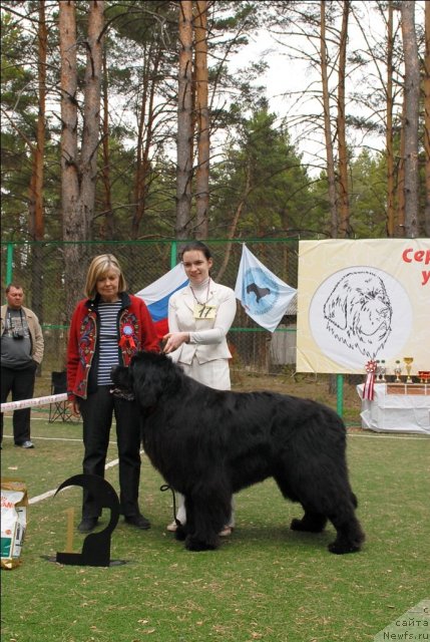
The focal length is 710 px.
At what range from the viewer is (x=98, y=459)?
4867 millimetres

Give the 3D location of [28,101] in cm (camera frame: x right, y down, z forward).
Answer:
(-548, -644, 2077)

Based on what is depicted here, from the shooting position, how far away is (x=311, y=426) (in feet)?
14.1

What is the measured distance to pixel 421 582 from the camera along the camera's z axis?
3715 millimetres

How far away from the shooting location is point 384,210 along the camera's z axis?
95.2 feet

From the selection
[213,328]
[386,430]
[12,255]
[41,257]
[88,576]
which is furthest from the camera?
[41,257]

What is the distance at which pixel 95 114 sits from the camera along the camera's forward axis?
465 inches

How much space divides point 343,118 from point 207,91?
11.6 feet

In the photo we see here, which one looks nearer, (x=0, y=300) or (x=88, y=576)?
(x=88, y=576)

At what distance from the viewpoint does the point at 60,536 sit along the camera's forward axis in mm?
4590

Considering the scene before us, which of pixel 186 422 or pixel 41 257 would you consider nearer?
pixel 186 422

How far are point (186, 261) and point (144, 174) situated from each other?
1908 cm

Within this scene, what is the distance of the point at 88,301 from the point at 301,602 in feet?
7.88

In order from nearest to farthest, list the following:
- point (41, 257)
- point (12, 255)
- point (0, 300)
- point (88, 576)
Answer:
point (88, 576) < point (12, 255) < point (41, 257) < point (0, 300)

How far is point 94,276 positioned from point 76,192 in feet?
25.2

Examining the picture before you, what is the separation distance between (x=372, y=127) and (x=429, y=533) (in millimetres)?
17430

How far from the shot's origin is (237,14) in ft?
61.9

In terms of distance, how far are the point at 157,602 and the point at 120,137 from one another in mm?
21356

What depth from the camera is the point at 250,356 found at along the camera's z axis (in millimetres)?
13352

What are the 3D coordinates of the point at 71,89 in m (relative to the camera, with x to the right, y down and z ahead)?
(-2.38, -3.83, 11.73)

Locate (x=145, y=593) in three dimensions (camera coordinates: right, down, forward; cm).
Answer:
(-34, 135, 351)

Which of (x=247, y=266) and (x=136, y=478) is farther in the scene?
(x=247, y=266)

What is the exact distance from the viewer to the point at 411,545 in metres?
4.43
